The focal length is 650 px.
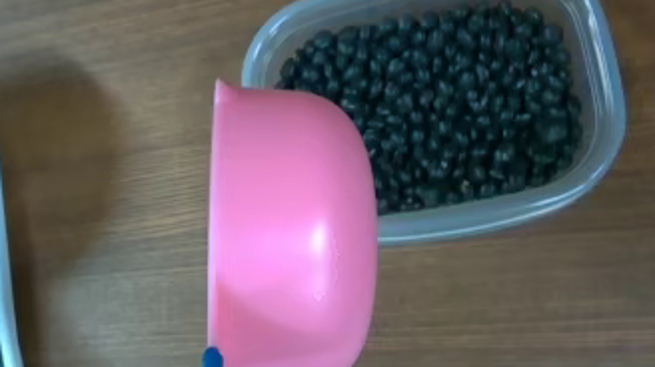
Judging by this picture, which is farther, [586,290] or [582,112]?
[586,290]

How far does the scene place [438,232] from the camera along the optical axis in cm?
29.4

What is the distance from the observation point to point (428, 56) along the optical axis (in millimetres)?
323

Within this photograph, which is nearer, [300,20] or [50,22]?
[300,20]

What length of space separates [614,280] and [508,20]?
14.3 cm

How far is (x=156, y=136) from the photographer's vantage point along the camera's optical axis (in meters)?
0.383

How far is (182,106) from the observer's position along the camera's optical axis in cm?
38.3

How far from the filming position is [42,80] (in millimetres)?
395

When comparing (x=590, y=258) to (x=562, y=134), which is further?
(x=590, y=258)

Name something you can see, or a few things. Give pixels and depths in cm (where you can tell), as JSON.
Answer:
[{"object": "tub", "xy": [598, 54], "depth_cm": 29.1}, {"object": "pink scoop", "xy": [286, 242]}]

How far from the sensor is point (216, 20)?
38.7cm

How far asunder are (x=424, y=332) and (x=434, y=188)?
0.289 feet

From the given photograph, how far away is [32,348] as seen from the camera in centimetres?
37.7

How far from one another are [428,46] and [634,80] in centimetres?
11.6

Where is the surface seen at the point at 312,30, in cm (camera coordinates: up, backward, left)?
(7.5, -32.1, 0.8)

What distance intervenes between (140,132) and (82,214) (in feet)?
0.204

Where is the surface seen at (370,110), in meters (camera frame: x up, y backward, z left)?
(0.036, -0.325, -0.020)

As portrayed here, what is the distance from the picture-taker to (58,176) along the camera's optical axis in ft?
1.269
